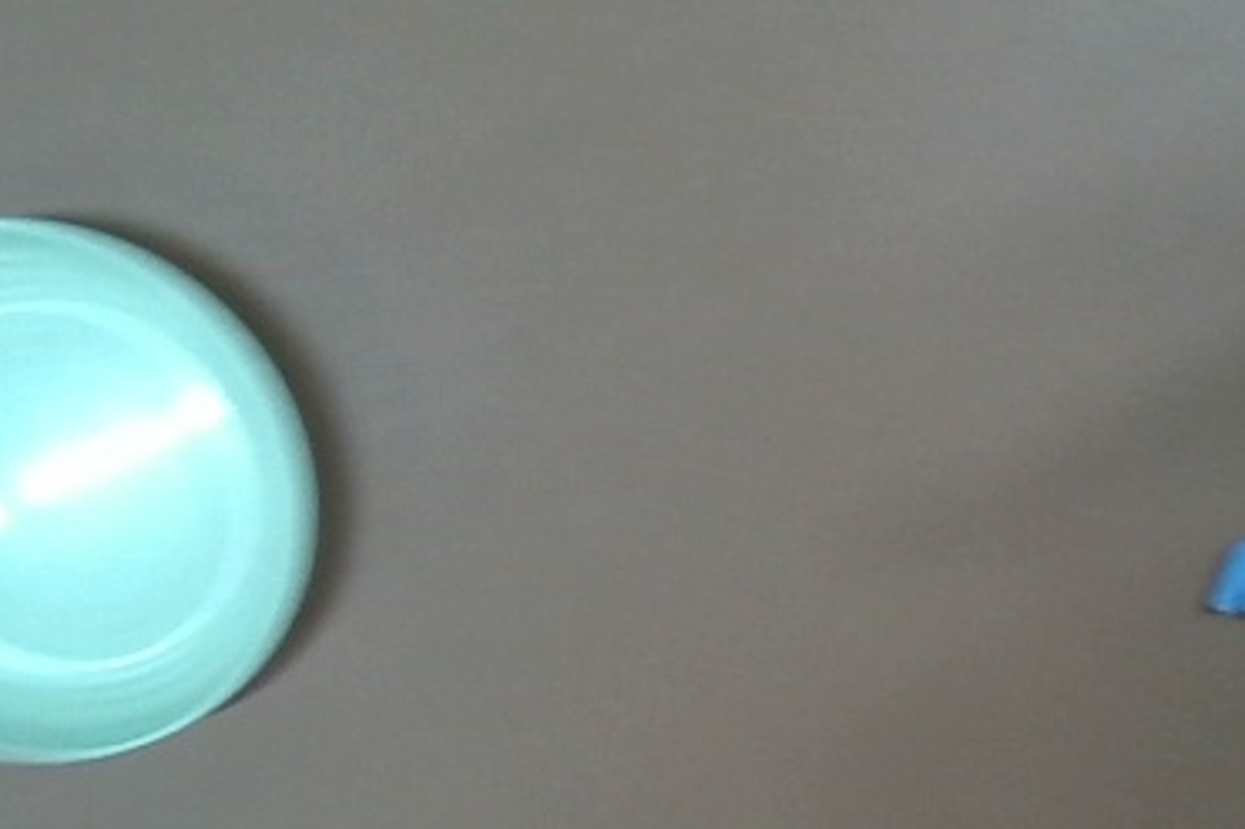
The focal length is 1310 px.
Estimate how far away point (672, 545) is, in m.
0.52
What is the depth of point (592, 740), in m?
0.53
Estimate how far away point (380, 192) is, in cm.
48.6
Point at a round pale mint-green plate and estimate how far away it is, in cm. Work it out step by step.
Position in the image: (28, 484)
Edges: (25, 223), (25, 760)
Size in pixels = 760 − 223 = 537 px
Physical size ≈ 20.0 cm
Depth = focal length × physical size / size in pixels = 1310 × 20.0 / 537 = 48.8 cm
